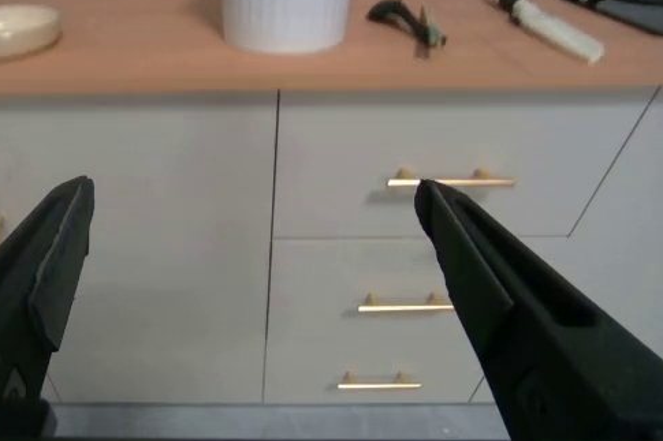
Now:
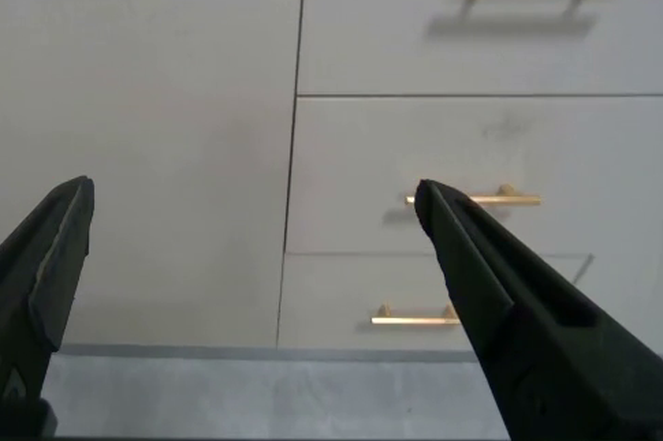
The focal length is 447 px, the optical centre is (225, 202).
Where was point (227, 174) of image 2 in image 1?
[220, 288]
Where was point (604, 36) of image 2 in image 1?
[498, 204]
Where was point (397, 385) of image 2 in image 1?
[364, 428]
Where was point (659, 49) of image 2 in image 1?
[538, 212]
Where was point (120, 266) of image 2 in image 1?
[135, 348]
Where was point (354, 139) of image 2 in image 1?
[317, 267]
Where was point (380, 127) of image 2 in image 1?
[337, 260]
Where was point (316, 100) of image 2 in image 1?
[287, 244]
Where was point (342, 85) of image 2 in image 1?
[306, 235]
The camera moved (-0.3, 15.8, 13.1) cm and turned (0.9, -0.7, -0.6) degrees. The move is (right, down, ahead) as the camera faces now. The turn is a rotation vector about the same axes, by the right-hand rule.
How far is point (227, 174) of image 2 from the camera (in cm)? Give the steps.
In image 1: (220, 288)
Lens distortion: small
With the camera's turn undone = (220, 288) rotated by (-0.9, 0.7, 0.6) degrees = (225, 295)
Disparity in y = 295 − 174 = 121 px
Pixels from centre = 295 − 202 = 93 px
Depth = (focal length × move down − pixels from centre × move ahead) / disparity = (447 × 15.8 − 93 × 13.1) / 121 = (7062.6 − 1218.3) / 121 = 5844.3 / 121 = 48.3 cm
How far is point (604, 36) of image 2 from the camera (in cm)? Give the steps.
In image 1: (498, 204)
Lens distortion: small
With the camera's turn undone = (498, 204) rotated by (-0.9, 0.7, 0.6) degrees = (506, 214)
Disparity in y = 214 − 36 = 178 px
Pixels from centre = 214 − 202 = 12 px
Depth = (focal length × move down − pixels from centre × move ahead) / disparity = (447 × 15.8 − 12 × 13.1) / 178 = (7062.6 − 157.2) / 178 = 6905.4 / 178 = 38.8 cm
